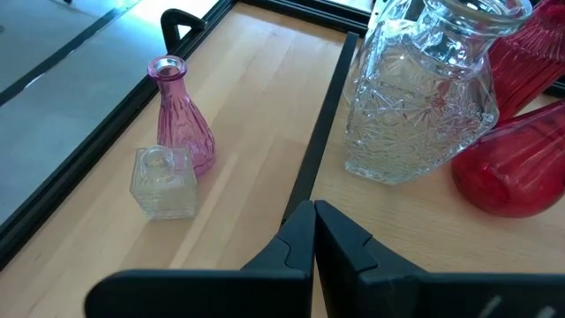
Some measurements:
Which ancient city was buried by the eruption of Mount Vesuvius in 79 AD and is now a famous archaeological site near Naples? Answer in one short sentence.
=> The city was Pompeii.
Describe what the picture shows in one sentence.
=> A black gripper is seen over a light wood surface divided by a black strip, with a pink bottle and a small clear cube on the left and a large clear textured vessel and shiny red glassware on the right.
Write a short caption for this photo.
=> Colored and clear glassware sits on a light wooden surface in front of a black gripper.
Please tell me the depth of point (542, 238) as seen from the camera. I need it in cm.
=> 20.6 cm
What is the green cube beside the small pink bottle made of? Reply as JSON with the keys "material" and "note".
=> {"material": "glass, by its look", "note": "The cube is clear, not green."}
